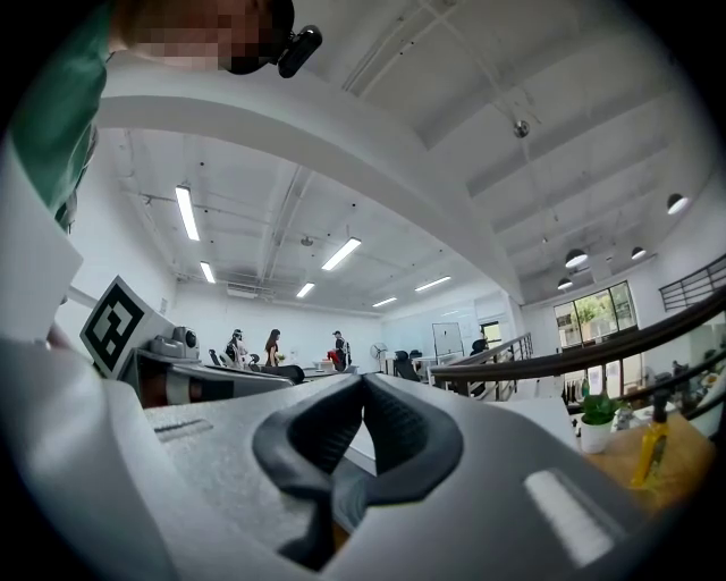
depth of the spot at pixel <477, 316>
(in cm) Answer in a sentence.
The camera sees the spot at pixel <477, 316> at a depth of 461.5 cm.

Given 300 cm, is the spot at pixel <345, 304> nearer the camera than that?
nope

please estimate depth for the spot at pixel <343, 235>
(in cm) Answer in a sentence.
The camera is separated from the spot at pixel <343, 235> by 361.4 cm.

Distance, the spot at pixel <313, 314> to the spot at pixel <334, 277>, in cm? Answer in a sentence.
A string stretched from the spot at pixel <313, 314> to the spot at pixel <334, 277> would measure 167.9 cm.

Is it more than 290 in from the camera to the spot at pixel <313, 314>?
nope

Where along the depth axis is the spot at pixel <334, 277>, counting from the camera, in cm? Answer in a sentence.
In camera coordinates, the spot at pixel <334, 277> has a depth of 505.6 cm.

